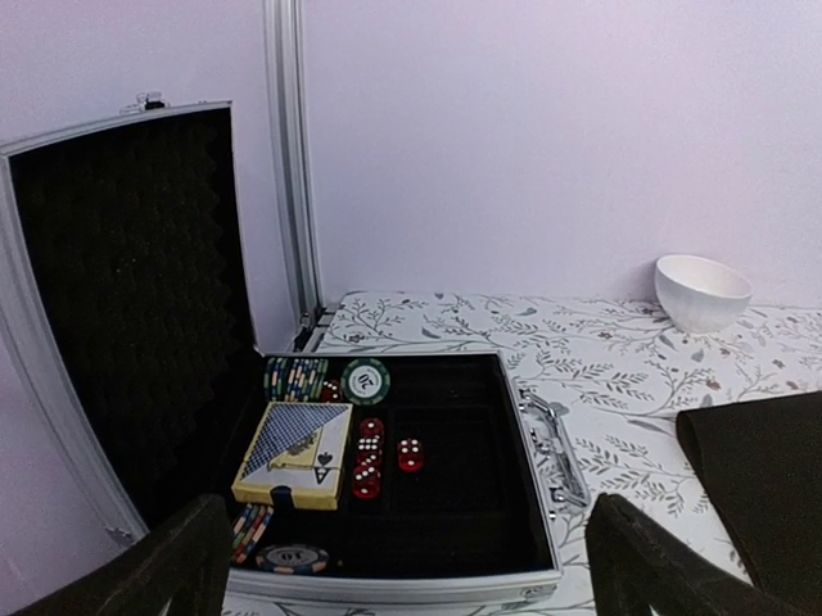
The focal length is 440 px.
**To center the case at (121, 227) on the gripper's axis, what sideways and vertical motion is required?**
Shift 130 mm left and 46 mm up.

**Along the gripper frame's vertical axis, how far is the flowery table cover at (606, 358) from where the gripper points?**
Shift 131 mm down.

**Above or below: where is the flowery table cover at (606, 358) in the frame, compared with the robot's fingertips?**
In the frame, the flowery table cover at (606, 358) is above the robot's fingertips.

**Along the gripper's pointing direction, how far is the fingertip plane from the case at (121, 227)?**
103 mm or so.

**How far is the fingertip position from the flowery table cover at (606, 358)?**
approx 357 mm

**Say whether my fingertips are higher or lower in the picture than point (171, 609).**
The fingertips are higher in the picture.

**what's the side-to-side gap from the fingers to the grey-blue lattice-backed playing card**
72 mm left, roughly.

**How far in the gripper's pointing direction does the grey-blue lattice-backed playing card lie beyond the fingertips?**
Around 134 mm forward.

